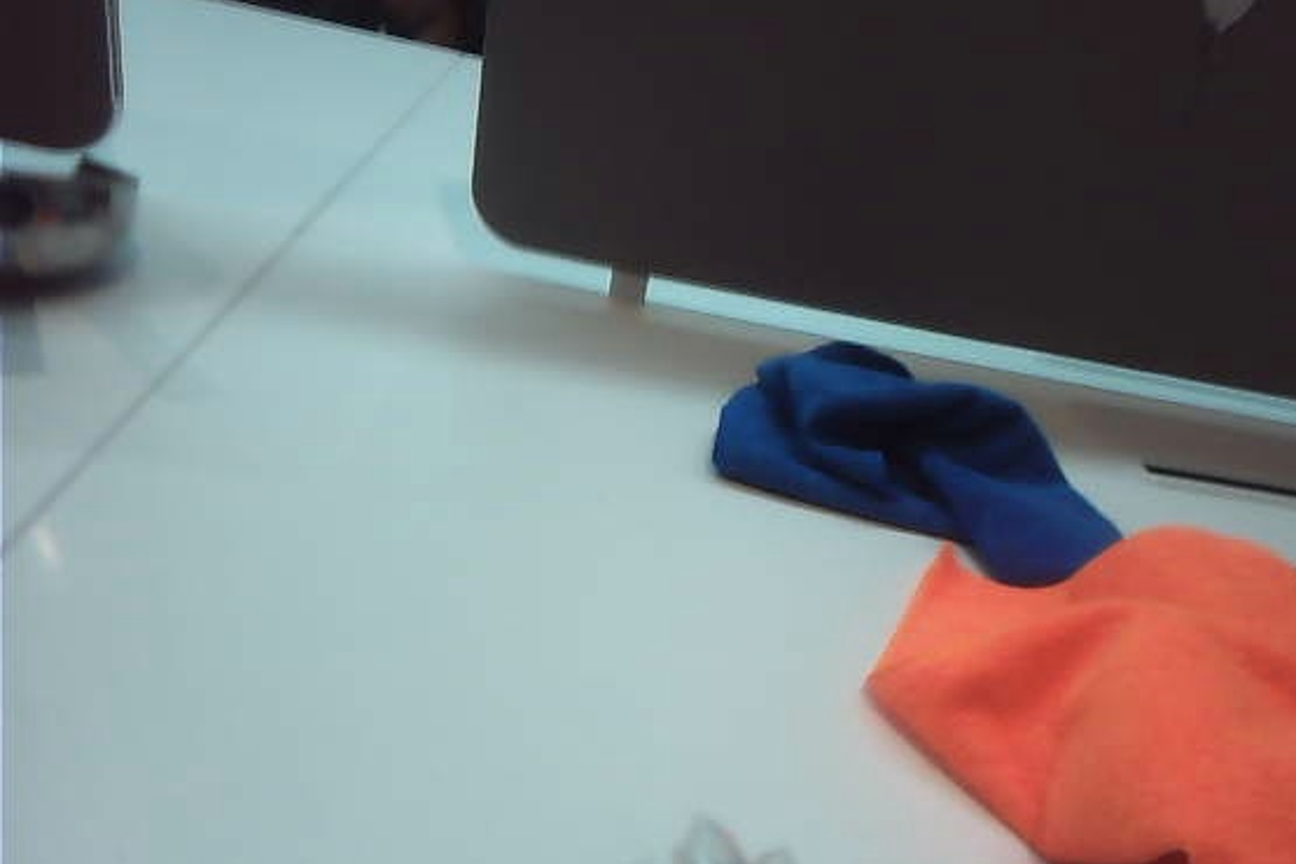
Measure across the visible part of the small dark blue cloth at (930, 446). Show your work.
Physical size ≈ 7.6 cm
Opposite edges: (902, 523), (955, 383)
Apparent size = √((955 - 902)² + (523 - 383)²) = 150 px
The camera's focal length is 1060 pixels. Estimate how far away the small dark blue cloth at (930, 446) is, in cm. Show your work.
Depth = focal length × physical size / apparent size = 1060 × 7.6 / 150 = 53.7 cm
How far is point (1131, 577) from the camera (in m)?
0.404
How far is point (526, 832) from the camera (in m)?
0.299
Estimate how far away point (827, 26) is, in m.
0.608
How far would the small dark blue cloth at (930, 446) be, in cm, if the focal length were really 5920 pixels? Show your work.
Depth = focal length × physical size / apparent size = 5920 × 7.6 / 150 = 299.9 cm
